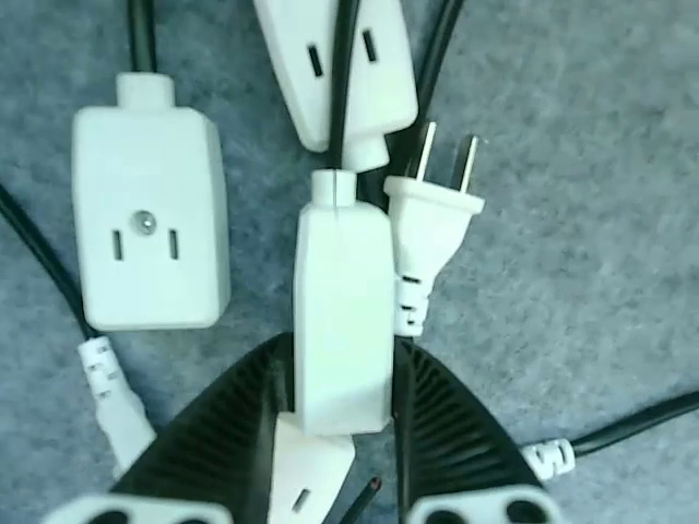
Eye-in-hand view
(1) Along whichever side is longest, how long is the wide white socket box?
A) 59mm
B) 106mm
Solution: A) 59mm
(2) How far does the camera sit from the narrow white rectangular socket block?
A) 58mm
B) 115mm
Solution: B) 115mm
